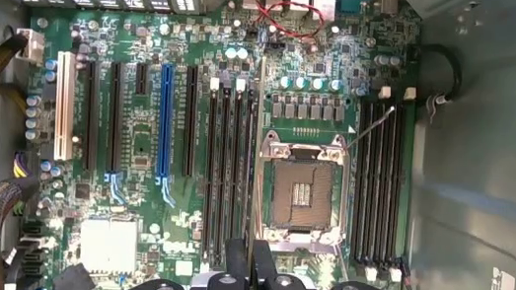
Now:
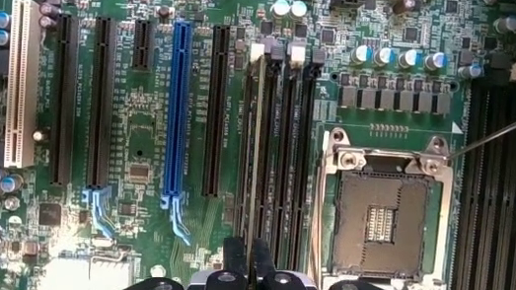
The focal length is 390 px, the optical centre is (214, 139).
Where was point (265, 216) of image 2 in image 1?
[225, 190]
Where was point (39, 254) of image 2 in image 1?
[76, 218]
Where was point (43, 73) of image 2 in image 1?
[77, 98]
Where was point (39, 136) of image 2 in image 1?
[76, 139]
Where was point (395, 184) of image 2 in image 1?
[310, 167]
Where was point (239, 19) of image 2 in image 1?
[204, 60]
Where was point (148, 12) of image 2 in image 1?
[145, 57]
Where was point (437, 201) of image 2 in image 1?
[339, 178]
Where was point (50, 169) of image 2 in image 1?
[83, 160]
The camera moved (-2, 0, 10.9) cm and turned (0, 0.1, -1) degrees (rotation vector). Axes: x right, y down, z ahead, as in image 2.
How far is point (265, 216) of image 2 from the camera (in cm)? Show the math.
In image 1: (225, 190)
Lens distortion: small
Without the rotation = (225, 190) rotated by (0, -0.1, 1) degrees = (223, 190)
Shift in x = 223 - 265 = -42 px
Pixels from centre = 223 - 214 = 9 px
Depth = (focal length * move right - pixels from centre * move ahead) / shift = (390 * (-2) - 9 * 10.9) / (-42) = (-780 - 98.1) / (-42) = -878.1 / (-42) = 20.9 cm
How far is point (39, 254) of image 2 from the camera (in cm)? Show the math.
In image 1: (76, 218)
Lens distortion: small
Without the rotation = (76, 218) rotated by (0, -0.1, 1) degrees = (74, 216)
Shift in y = 216 - 254 = -38 px
Pixels from centre = 216 - 139 = 77 px
Depth = (focal length * move down - pixels from centre * move ahead) / shift = (390 * 0 - 77 * 10.9) / (-38) = (0 - 839.3) / (-38) = -839.3 / (-38) = 22.1 cm
